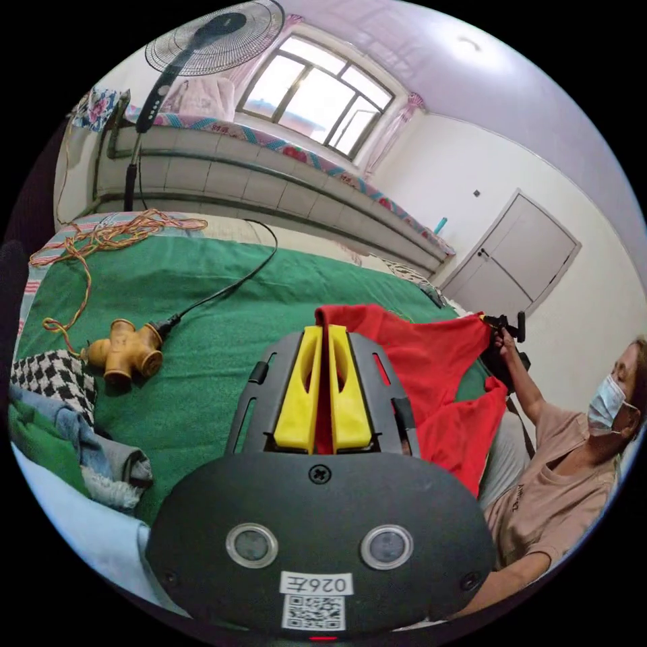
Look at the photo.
Tell me how far into the scene point column 278, row 316 sits, measured from the camera.
A: 1.163 m B: 0.613 m C: 0.323 m
C: 0.323 m
What's the distance from my viewpoint to point column 188, row 383?
A: 0.177 m B: 0.293 m
A: 0.177 m
Point column 437, row 269 or point column 366, row 441, which one's closer?
A: point column 437, row 269 B: point column 366, row 441
B: point column 366, row 441
Is point column 406, row 303 nearer the camera than point column 433, row 229, or is it the reverse?
A: point column 433, row 229 B: point column 406, row 303
B: point column 406, row 303
Tell me if point column 203, row 178 is beyond 0.3 m from the camera.
A: No B: Yes
B: Yes
